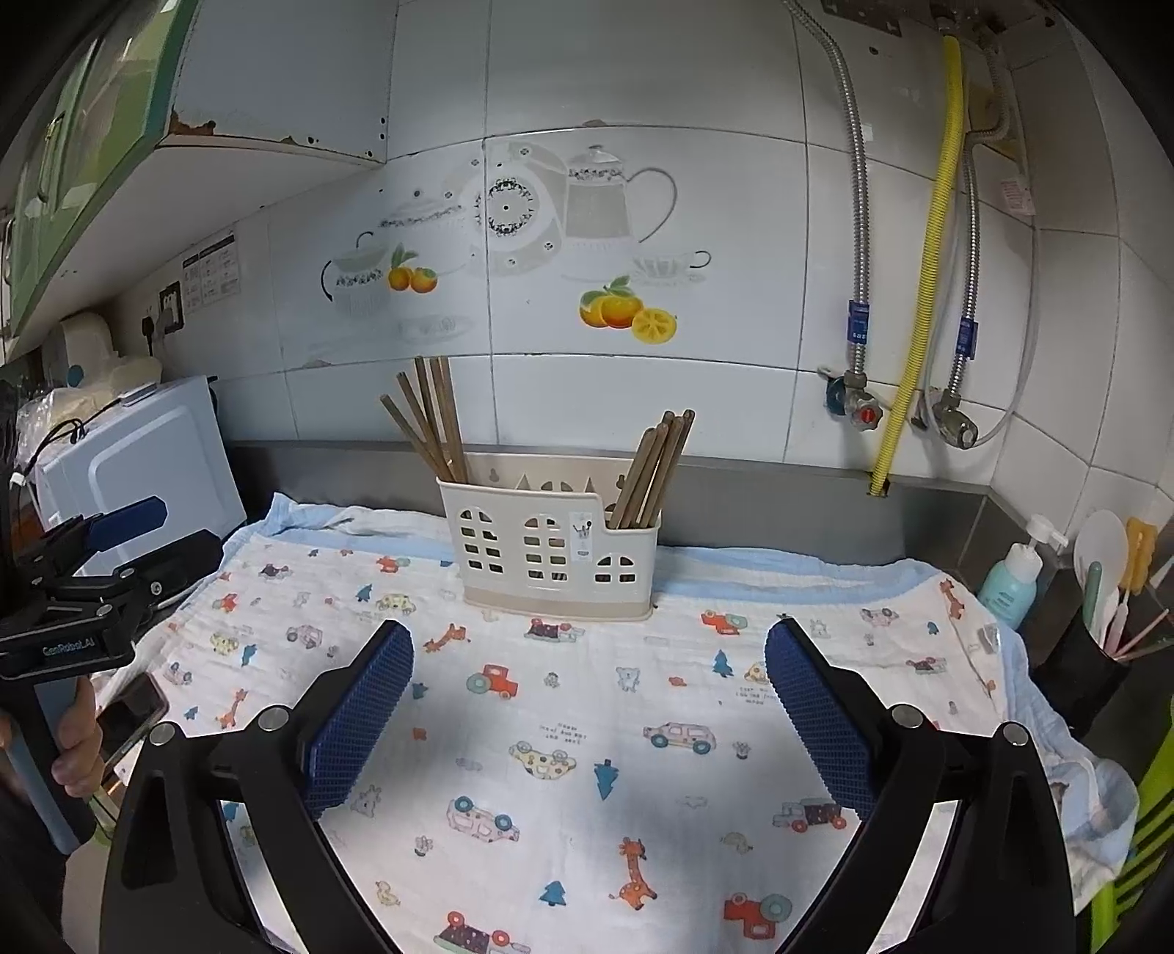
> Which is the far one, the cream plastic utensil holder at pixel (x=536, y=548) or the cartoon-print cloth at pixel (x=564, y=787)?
cream plastic utensil holder
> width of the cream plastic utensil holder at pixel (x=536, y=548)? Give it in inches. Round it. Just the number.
7
